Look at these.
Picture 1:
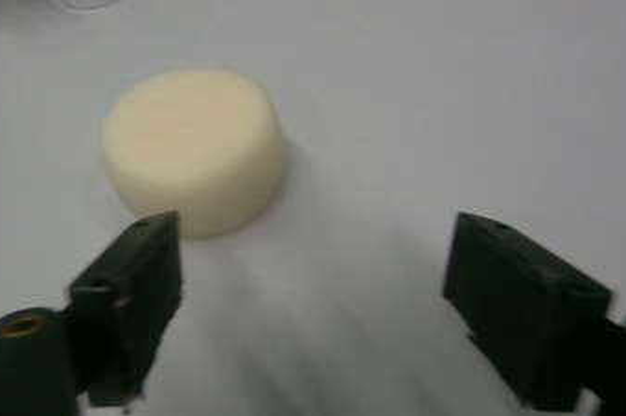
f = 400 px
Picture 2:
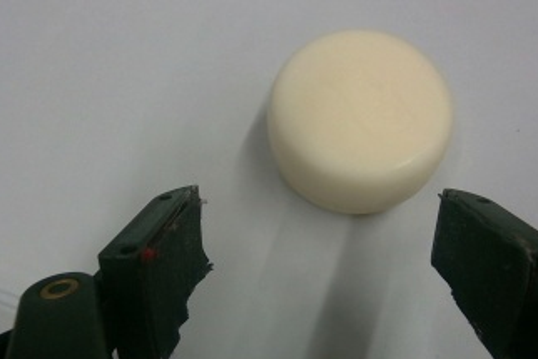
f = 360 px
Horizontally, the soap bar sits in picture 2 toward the right.
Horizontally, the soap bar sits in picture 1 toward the left.
